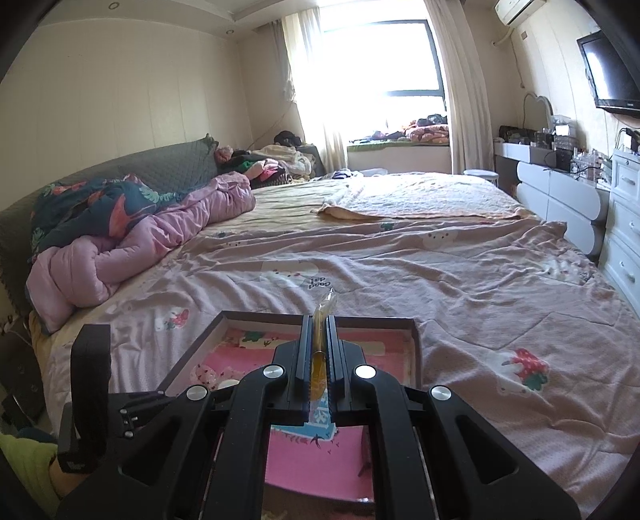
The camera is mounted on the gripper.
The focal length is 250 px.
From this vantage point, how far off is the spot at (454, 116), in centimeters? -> 191.0
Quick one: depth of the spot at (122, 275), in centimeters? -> 66.3
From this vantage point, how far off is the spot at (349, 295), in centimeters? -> 42.8
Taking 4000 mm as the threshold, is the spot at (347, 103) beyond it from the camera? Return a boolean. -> False
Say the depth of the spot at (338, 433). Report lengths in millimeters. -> 206
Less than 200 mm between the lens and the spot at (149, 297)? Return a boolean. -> False
